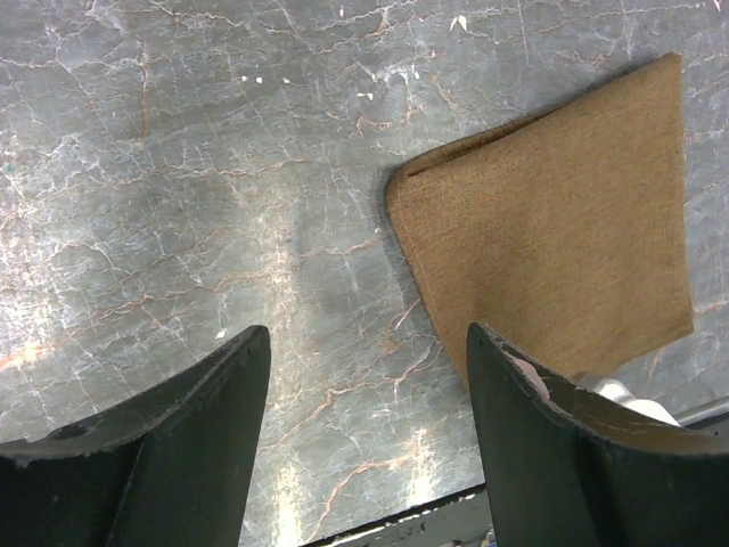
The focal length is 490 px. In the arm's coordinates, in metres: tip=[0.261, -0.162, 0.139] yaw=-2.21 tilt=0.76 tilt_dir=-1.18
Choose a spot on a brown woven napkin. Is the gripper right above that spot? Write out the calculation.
Brown woven napkin: at (537, 207)
Going straight down, the gripper lands at: (259, 256)
Offset right in the image: about 0.187 m
Offset up in the image: about 0.016 m
Image right, in the arm's axes = (cos(yaw), sin(yaw)) = (cos(-2.21), sin(-2.21)) = (-0.597, -0.803)
Image up, in the arm's axes = (-sin(yaw), cos(yaw)) = (0.803, -0.597)
Move = offset right * image right + offset up * image up = 0.187 * (-0.597, -0.803) + 0.016 * (0.803, -0.597) = (-0.099, -0.160) m
Goal = tip + move = (0.261, -0.162) + (-0.099, -0.160) = (0.162, -0.322) m
Distance to move = sqrt((-0.099)^2 + (-0.160)^2) = 0.188 m
Lined up (within 0.02 m)? 0.188 >= 0.02, so no
